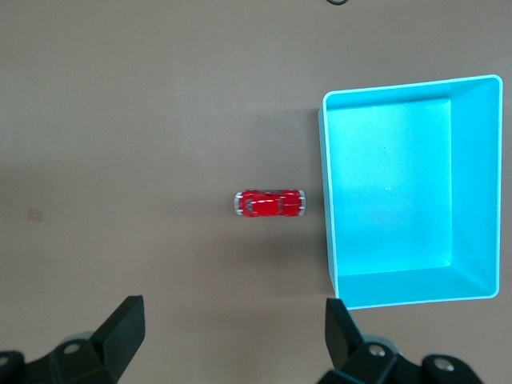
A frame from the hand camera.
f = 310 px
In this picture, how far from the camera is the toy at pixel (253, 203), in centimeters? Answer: I'd say 51.4 cm.
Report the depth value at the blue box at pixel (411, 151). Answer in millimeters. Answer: 525 mm or so.
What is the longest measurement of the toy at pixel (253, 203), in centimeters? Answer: 12.0 cm, roughly.
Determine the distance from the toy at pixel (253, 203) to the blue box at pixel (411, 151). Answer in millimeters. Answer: Best guess: 284 mm.
